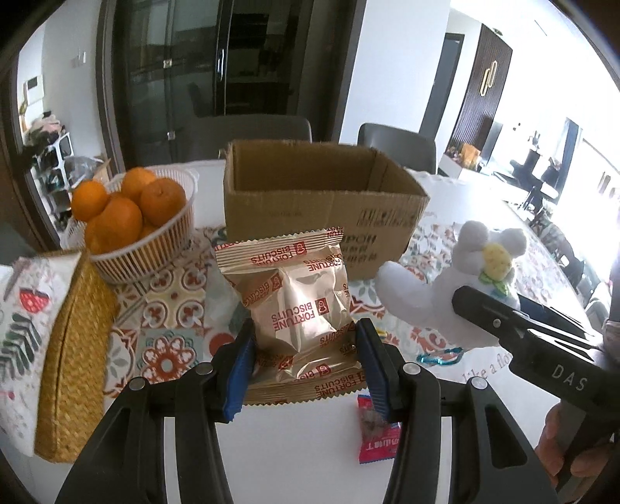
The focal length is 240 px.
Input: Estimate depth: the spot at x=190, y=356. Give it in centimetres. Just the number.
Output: 23.8
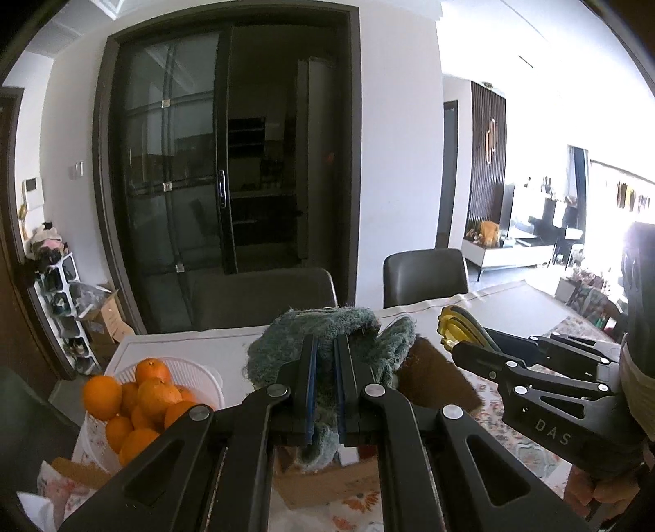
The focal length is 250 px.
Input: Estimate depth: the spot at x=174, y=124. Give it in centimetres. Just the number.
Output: 101.6
